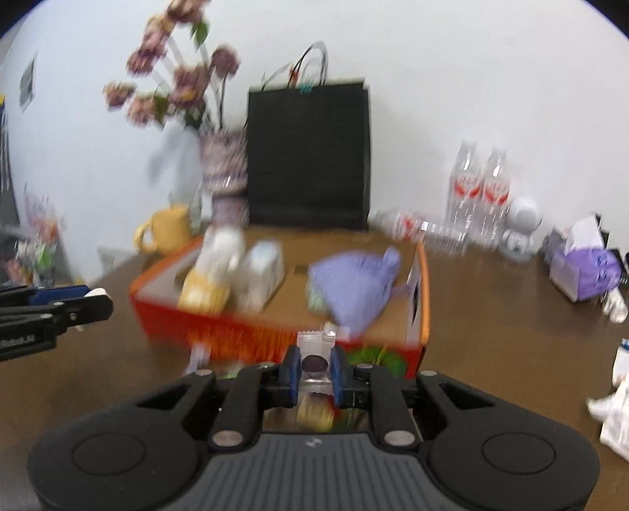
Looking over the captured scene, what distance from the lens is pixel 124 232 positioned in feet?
3.264

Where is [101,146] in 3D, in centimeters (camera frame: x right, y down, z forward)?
(-84.7, -54.5, 82.8)

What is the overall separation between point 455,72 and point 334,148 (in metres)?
0.327

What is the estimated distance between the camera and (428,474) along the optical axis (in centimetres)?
4.4

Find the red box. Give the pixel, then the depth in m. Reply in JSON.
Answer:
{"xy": [423, 298], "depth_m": 0.273}

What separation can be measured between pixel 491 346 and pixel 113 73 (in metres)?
1.313

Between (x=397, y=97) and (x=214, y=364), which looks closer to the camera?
(x=214, y=364)

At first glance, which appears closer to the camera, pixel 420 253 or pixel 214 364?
pixel 214 364

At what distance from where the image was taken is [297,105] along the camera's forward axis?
49.7 cm

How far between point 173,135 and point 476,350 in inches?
36.09

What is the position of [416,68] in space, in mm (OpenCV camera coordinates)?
(213, -455, 467)

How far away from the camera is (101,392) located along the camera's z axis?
0.813 feet

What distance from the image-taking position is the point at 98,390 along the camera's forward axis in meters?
0.249

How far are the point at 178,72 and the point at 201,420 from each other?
2.004 feet

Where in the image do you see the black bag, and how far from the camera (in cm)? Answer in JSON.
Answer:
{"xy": [309, 155], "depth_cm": 53.4}

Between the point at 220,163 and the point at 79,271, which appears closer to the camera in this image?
the point at 220,163

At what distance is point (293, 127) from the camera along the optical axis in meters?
0.518

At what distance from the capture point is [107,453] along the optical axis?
0.135 feet

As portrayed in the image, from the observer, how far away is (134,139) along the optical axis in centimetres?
77.1
